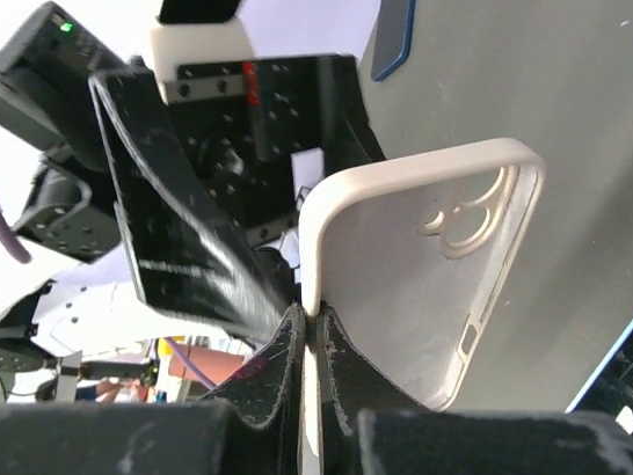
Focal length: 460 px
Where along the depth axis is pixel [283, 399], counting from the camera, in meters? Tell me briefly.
The distance between the lens and pixel [283, 399] is 0.075m.
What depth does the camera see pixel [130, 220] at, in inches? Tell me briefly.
The depth of pixel [130, 220] is 7.3in.
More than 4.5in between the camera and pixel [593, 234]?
yes
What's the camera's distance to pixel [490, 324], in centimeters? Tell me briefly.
The camera is separated from pixel [490, 324] by 31.8cm.
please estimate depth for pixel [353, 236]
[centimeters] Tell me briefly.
Relative to the camera, pixel [353, 236] sits at a depth of 13.1cm.
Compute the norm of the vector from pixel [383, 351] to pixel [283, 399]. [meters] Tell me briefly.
The 3D distance between pixel [383, 351] and pixel [283, 399] comes to 0.105m.
